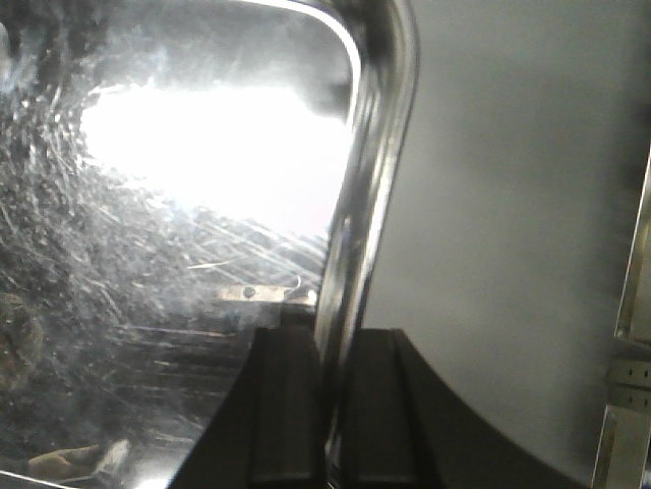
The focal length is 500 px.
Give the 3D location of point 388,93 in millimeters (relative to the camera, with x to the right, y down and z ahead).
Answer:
(19, -39, 148)

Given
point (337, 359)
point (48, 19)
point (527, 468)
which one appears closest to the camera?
point (527, 468)

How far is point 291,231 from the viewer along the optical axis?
0.15 meters

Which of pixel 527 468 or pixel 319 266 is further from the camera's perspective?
pixel 319 266

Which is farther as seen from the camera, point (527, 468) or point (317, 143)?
point (317, 143)

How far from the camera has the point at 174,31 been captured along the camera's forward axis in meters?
0.15

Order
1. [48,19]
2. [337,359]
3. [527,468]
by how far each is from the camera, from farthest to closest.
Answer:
[48,19], [337,359], [527,468]

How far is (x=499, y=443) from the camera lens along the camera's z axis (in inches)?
2.85

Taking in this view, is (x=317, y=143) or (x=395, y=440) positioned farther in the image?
(x=317, y=143)

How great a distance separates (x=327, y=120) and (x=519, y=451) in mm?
106

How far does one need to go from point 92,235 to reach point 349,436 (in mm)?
105

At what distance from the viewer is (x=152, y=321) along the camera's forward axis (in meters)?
0.15

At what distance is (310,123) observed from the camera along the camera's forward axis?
0.15m

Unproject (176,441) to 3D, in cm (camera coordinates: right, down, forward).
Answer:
(-4.5, 6.5, 15.5)

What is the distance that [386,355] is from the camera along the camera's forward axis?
99mm

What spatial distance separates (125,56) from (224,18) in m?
0.03

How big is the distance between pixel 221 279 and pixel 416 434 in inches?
3.48

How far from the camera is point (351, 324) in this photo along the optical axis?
123 millimetres

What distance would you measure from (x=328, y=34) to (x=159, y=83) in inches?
2.03

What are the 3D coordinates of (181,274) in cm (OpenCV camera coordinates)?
(-4.3, 1.4, 15.2)

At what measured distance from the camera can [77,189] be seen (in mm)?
150

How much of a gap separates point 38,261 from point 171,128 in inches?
2.19

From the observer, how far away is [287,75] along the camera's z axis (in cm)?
15.0
